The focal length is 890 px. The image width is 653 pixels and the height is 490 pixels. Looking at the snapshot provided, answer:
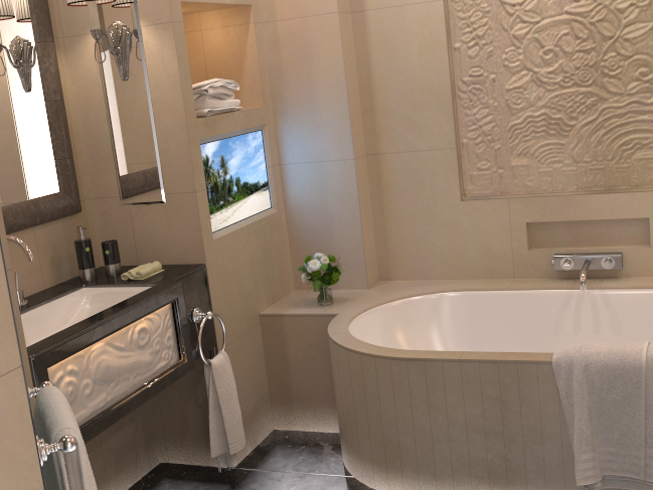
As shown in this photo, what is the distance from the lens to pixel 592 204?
3.77m

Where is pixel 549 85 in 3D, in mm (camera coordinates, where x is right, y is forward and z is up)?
(943, 3753, 676)

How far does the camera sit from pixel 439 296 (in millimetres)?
3912

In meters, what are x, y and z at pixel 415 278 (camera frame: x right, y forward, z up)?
(0.41, 4.14, -0.15)

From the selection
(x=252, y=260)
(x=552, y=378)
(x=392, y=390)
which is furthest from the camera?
(x=252, y=260)

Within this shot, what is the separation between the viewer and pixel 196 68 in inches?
160

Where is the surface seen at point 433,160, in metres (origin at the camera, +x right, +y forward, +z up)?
(0.48, 3.98, 0.38)

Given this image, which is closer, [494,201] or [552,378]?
[552,378]

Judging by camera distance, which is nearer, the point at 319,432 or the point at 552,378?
the point at 552,378

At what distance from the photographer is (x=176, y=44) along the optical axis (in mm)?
3316

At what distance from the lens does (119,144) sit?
3494 mm

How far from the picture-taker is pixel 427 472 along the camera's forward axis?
315 cm

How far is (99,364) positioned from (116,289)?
1.79ft

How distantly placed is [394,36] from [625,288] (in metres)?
1.46

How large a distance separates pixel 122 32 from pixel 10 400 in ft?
7.64

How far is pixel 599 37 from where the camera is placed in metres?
3.64

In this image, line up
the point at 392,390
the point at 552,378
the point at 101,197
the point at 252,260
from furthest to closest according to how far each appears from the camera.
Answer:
the point at 252,260 → the point at 101,197 → the point at 392,390 → the point at 552,378

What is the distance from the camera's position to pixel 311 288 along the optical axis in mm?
3882

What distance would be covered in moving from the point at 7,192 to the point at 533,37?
86.2 inches

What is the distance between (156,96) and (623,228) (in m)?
2.01

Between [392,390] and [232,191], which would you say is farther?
[232,191]

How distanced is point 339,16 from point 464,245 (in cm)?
115

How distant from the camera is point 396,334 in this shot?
385 centimetres
